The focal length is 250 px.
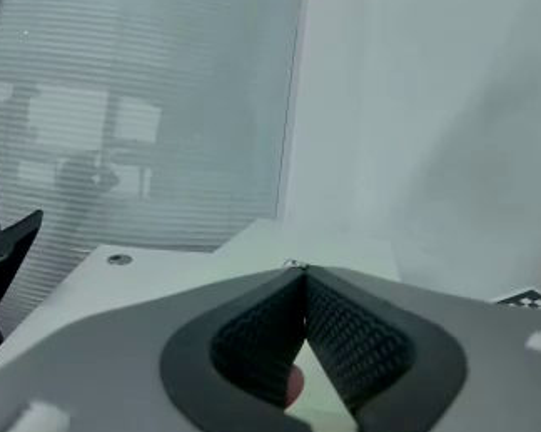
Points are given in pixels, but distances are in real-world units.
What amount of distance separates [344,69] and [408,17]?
297mm

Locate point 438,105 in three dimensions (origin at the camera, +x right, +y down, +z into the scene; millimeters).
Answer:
(448, -278, 533)

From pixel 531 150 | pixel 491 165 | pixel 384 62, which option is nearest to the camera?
pixel 531 150

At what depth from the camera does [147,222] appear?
78.9cm

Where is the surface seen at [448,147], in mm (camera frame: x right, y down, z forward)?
(452, -156, 527)

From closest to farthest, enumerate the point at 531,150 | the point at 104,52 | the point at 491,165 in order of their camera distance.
the point at 531,150, the point at 491,165, the point at 104,52

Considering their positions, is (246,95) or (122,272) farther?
(246,95)

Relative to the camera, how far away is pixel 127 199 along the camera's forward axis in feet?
2.468

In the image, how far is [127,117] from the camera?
0.681m

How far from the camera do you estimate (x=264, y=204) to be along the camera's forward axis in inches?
34.40

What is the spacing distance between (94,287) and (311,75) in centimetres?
88.4

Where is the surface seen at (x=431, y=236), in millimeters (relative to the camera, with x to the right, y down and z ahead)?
(427, 73, 607)

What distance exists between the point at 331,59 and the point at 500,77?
0.579m

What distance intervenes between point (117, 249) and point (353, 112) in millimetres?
925

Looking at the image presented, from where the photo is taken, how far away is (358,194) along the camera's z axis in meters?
0.915

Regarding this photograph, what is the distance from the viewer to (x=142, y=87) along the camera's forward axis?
26.14 inches

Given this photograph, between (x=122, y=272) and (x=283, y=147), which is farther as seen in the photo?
(x=283, y=147)

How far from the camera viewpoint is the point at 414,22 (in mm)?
543

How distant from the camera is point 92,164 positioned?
694mm

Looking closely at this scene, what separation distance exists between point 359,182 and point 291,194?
0.879 ft

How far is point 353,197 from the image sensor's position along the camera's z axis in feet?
3.114

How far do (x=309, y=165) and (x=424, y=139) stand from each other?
0.399m

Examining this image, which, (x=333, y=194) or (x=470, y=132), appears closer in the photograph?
(x=470, y=132)
